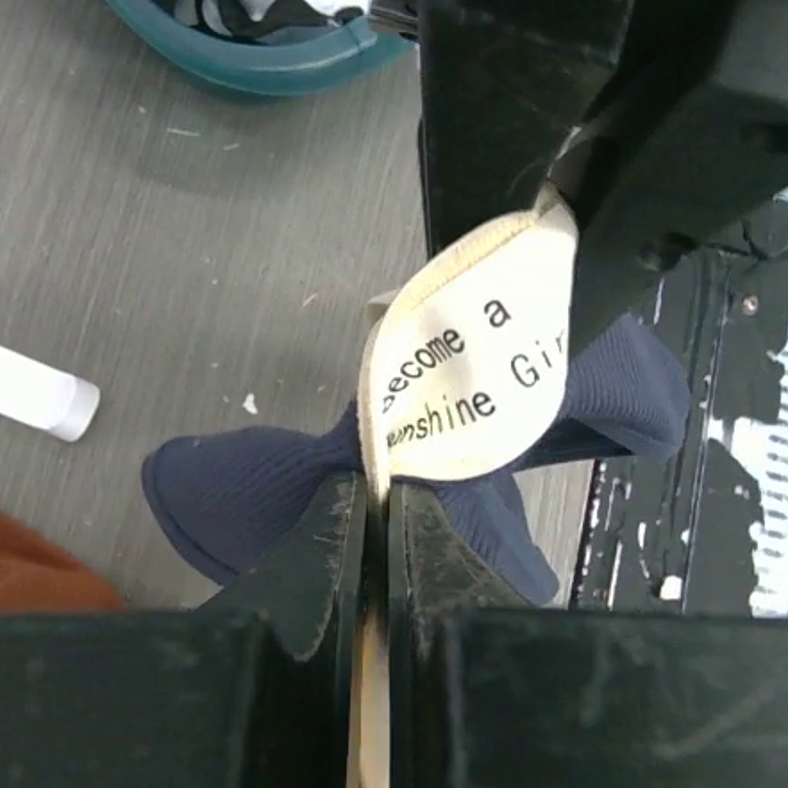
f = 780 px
[request] The teal basket at (252, 68): left or right of the hand?
[reply] left
[request] Robot, how far forward along the tool axis is the teal basket at (252, 68) from your fingertips, in cm?
[reply] 24.9
